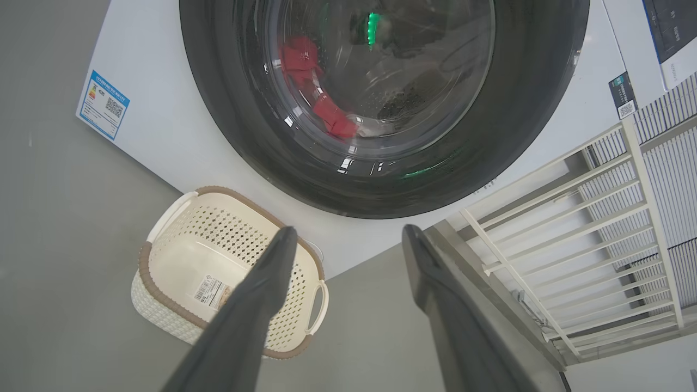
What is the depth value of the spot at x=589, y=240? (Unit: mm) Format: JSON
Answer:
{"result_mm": 1474}
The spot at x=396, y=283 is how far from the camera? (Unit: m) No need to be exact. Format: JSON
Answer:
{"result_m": 1.01}
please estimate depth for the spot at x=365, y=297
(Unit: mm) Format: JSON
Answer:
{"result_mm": 835}
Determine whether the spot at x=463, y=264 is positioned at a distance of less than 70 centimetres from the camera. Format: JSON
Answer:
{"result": false}
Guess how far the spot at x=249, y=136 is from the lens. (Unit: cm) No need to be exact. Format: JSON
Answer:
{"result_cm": 42}
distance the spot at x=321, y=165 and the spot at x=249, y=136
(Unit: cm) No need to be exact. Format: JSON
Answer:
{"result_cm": 12}
